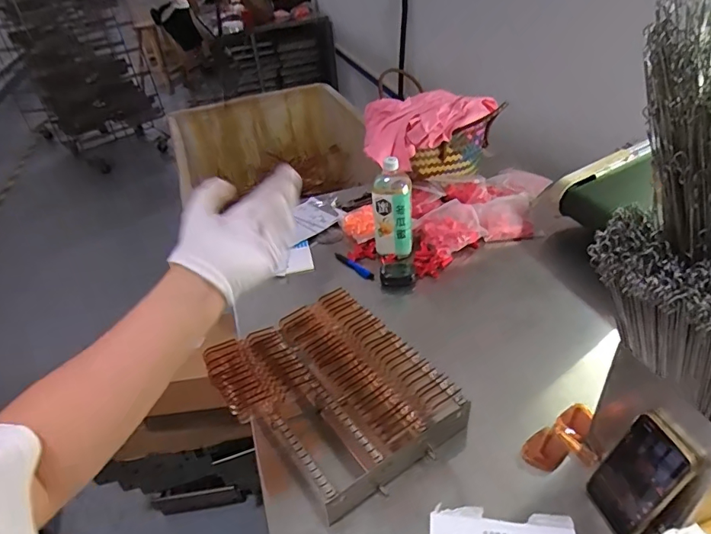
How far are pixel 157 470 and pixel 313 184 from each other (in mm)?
1268

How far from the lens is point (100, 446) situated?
0.415 metres

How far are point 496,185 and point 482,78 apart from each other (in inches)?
23.41

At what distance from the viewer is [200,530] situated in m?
1.419

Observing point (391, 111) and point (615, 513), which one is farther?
point (391, 111)

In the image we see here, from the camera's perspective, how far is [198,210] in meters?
0.469

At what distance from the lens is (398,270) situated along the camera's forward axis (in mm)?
1014

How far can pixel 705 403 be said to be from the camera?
1.554 feet

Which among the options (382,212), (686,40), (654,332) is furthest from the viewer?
(382,212)

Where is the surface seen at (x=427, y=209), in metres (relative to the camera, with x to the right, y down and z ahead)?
(0.173, -0.139, 1.146)

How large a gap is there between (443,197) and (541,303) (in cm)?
39.5

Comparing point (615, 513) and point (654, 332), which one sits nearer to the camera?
point (654, 332)

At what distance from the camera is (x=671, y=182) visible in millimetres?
478

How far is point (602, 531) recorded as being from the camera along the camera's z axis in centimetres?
59.3

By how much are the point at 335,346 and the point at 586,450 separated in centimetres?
38.7

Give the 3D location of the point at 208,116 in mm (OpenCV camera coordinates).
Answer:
(-703, -720, 2274)

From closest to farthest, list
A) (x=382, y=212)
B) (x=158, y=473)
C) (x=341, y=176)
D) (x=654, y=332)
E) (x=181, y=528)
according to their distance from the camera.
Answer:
1. (x=654, y=332)
2. (x=382, y=212)
3. (x=158, y=473)
4. (x=181, y=528)
5. (x=341, y=176)

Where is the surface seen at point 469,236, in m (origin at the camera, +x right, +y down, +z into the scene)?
(0.253, -0.067, 1.059)

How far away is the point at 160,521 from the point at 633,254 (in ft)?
4.958

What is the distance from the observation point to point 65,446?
1.330 ft

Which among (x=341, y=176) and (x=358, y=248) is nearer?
(x=358, y=248)

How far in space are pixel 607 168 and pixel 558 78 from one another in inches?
30.77

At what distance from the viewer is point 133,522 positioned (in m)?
1.434
